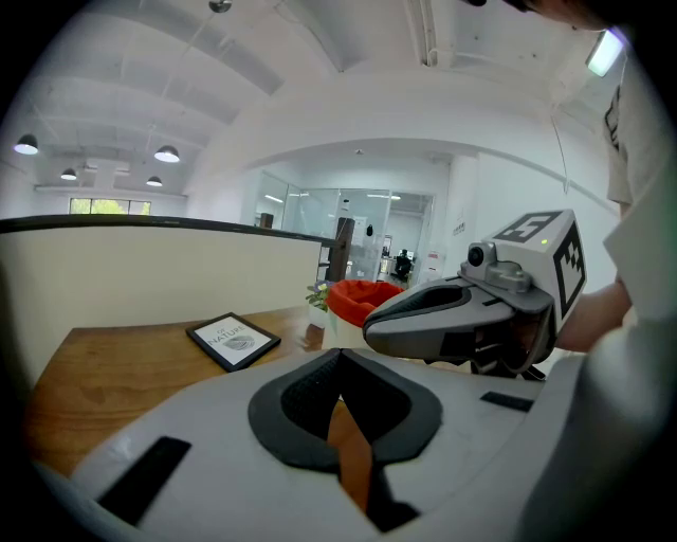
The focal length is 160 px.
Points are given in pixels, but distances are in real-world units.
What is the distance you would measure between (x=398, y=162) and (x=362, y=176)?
842mm

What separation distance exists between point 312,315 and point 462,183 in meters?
2.379

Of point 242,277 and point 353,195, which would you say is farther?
point 353,195

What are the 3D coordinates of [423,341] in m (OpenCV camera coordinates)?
(0.052, 0.045, 0.089)

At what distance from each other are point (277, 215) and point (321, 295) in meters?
3.943

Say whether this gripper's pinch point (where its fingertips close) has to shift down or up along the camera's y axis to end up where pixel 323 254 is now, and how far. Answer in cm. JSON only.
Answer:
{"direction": "up", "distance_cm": 20.1}

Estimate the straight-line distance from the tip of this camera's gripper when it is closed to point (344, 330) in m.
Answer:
0.127

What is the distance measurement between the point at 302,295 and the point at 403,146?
1.824 metres

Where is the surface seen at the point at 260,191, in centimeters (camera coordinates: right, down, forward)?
(-179.4, -177.9, 317.5)

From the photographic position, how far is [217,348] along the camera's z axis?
28.0cm

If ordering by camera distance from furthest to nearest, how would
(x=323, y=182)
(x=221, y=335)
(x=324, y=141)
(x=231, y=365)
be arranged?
1. (x=323, y=182)
2. (x=324, y=141)
3. (x=221, y=335)
4. (x=231, y=365)

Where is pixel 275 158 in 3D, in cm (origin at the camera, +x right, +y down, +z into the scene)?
(-103.0, -178.0, 214.0)

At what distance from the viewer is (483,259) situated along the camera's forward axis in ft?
0.363

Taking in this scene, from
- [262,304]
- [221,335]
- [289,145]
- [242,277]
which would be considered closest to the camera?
[221,335]

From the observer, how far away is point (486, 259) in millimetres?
109

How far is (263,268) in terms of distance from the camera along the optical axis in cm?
72.4

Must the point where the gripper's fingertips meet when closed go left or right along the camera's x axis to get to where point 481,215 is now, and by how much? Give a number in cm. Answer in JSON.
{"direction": "right", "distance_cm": 120.1}

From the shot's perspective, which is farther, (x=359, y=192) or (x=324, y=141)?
(x=359, y=192)

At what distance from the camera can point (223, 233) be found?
51.6 centimetres

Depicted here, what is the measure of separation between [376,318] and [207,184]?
516.0 cm

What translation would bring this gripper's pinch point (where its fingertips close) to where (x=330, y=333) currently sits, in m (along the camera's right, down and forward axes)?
(-0.024, 0.055, 0.146)

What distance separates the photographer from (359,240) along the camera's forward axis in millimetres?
3590

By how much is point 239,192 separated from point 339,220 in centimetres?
239.5

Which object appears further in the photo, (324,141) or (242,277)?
(324,141)

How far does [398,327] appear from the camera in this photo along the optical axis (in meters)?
0.102

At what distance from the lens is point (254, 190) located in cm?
297.3

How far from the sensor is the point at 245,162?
2.344 m
